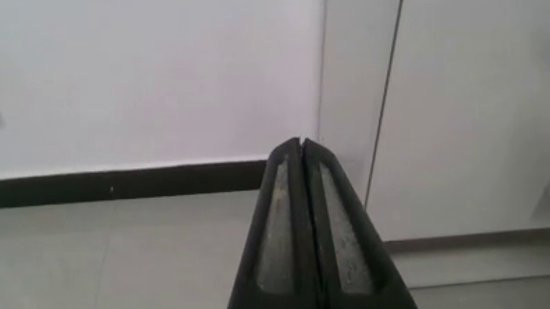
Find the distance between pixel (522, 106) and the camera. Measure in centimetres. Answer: Its depth is about 52.2 centimetres.
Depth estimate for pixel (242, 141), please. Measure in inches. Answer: Roughly 32.1 inches.
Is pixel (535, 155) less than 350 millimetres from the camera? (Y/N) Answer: N.
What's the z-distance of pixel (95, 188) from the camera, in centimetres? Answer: Estimated at 80.9 centimetres.
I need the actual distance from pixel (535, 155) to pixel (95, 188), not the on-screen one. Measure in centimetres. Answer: 70.5 centimetres
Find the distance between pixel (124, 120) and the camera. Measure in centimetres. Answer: That's 75.2 centimetres.
